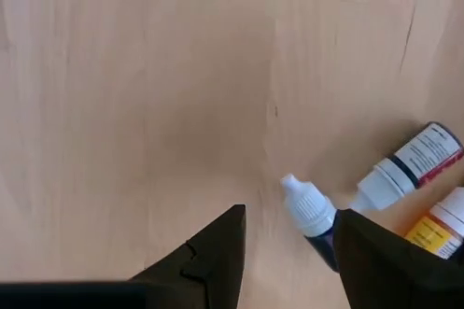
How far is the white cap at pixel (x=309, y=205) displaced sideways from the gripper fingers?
right 0.8 cm
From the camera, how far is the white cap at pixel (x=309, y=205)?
around 12.4 cm
